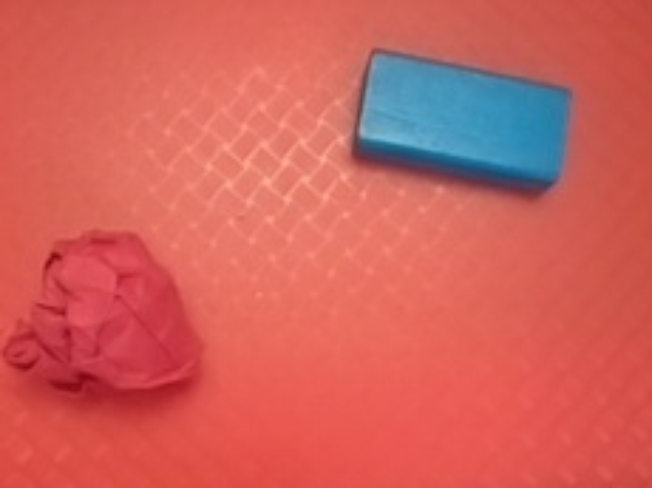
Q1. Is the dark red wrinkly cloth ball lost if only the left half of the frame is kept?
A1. No.

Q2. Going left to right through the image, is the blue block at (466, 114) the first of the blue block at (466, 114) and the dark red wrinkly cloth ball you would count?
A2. No.

